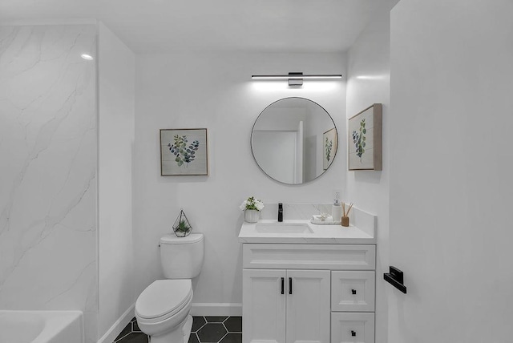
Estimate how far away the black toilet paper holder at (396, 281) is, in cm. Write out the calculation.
Edges: (383, 273), (406, 290)
Physical span ~ 10.6 cm
Span in pixels = sqrt((406 - 383)**2 + (290 - 273)**2) = 29 px
Focal length ~ 280 px
Depth = focal length * physical span / span in pixels = 280 * 10.6 / 29 = 102.3 cm
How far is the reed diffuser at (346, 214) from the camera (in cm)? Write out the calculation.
Edges: (344, 202), (343, 226)
Physical span ~ 19.8 cm
Span in pixels = sqrt((344 - 343)**2 + (226 - 202)**2) = 24 px
Depth = focal length * physical span / span in pixels = 280 * 19.8 / 24 = 231.0 cm
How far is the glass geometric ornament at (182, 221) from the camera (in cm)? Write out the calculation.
Edges: (179, 212), (190, 233)
Physical span ~ 22.0 cm
Span in pixels = sqrt((190 - 179)**2 + (233 - 212)**2) = 24 px
Depth = focal length * physical span / span in pixels = 280 * 22.0 / 24 = 256.7 cm
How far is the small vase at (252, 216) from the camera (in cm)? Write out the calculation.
Edges: (243, 216), (259, 216)
Physical span ~ 14.1 cm
Span in pixels = 259 - 243 = 16 px
Depth = focal length * physical span / span in pixels = 280 * 14.1 / 16 = 246.8 cm
